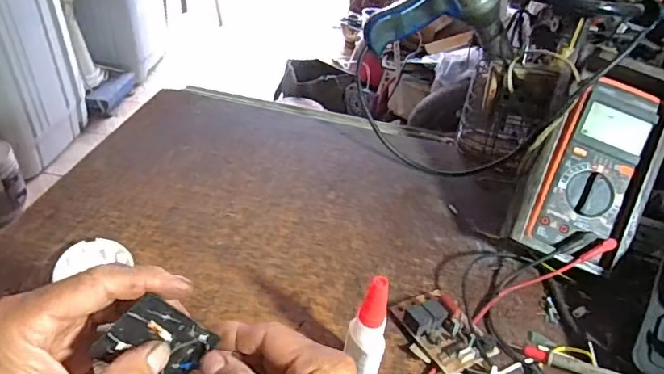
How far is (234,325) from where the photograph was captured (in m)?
0.30

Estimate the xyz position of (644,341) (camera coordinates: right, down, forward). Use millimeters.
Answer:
(254, 125, 406)

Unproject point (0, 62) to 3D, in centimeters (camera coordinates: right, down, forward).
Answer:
(-106.6, -40.0, 164.7)

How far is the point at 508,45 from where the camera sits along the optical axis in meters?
0.59

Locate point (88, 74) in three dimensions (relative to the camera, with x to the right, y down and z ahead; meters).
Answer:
(-1.044, -0.481, 2.188)

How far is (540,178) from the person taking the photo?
1.582ft

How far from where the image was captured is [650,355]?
1.324 ft

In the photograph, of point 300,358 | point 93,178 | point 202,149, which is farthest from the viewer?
point 202,149

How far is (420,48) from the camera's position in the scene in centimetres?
220.6

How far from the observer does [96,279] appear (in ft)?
0.85

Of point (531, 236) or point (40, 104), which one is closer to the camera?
point (531, 236)

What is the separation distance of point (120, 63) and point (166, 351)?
8.147 feet

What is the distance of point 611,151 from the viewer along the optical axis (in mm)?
494

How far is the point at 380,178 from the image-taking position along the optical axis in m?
0.58

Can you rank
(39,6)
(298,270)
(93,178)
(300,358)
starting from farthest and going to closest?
1. (39,6)
2. (93,178)
3. (298,270)
4. (300,358)

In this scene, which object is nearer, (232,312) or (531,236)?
(232,312)

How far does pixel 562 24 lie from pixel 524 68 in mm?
72

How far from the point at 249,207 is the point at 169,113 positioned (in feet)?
0.68

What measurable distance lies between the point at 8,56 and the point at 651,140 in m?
1.84

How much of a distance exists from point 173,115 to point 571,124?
46.8 centimetres

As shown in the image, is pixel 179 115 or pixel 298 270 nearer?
pixel 298 270

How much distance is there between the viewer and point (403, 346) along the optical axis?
16.33 inches

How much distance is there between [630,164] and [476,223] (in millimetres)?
161
